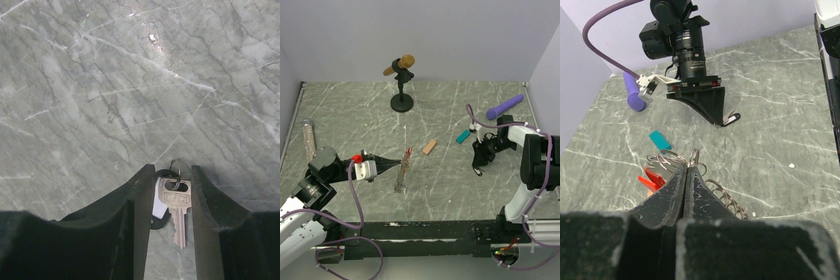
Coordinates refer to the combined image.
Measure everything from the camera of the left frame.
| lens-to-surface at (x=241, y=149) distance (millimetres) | 133 |
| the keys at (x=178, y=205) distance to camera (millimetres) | 160 |
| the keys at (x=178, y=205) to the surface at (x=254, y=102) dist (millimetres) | 79 |
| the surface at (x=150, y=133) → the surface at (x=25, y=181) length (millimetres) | 141 |
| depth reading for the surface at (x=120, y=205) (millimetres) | 88 |
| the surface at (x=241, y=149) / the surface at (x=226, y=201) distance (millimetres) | 56 |
